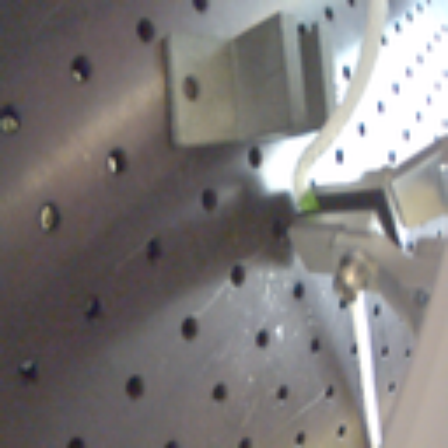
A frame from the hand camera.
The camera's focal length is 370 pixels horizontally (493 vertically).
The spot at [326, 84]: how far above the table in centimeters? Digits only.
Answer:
2.8
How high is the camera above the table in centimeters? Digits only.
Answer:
10.9
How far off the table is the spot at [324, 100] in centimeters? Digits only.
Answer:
2.7
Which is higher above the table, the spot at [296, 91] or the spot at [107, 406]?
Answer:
spot at [296, 91]
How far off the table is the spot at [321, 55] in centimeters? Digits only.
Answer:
2.8
